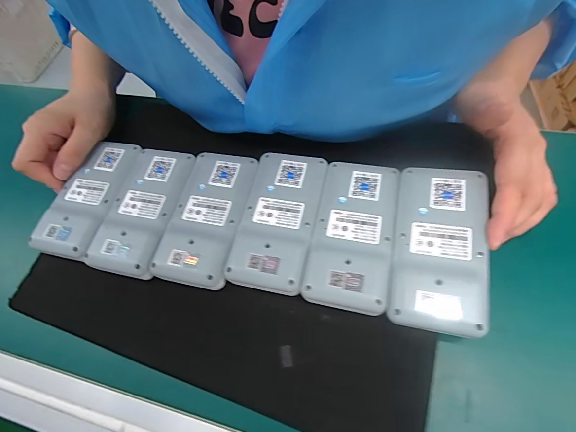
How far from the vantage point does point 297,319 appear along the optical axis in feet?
0.799

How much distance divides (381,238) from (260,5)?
17.9 centimetres

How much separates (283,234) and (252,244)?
0.084ft

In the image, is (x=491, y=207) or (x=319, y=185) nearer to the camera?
(x=491, y=207)

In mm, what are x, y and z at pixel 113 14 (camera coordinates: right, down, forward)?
(-126, -146, 235)

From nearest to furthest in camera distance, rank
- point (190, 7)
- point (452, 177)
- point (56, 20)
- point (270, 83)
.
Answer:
1. point (190, 7)
2. point (270, 83)
3. point (452, 177)
4. point (56, 20)

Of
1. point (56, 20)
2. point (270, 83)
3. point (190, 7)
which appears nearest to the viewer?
point (190, 7)

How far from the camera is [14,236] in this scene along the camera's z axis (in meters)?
0.467

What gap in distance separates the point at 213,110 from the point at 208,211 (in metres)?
0.090

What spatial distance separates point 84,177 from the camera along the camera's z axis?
1.026 feet

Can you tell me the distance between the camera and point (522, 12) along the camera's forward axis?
19.7cm

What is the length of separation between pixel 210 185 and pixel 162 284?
94 millimetres

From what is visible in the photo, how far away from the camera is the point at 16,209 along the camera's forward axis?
1.604 feet

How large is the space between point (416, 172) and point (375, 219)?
0.052 meters

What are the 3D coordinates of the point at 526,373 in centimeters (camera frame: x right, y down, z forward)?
(33.3, 21.9, 45.3)

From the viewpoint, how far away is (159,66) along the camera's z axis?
258 millimetres

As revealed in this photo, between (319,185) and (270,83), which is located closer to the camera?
(270,83)

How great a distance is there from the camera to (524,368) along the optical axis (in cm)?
45.6

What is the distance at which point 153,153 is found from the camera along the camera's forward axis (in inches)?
12.45

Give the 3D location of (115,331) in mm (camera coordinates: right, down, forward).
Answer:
(-141, 94, 264)

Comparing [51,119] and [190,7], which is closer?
[190,7]

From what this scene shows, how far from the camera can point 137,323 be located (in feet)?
0.862

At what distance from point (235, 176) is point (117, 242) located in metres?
0.113
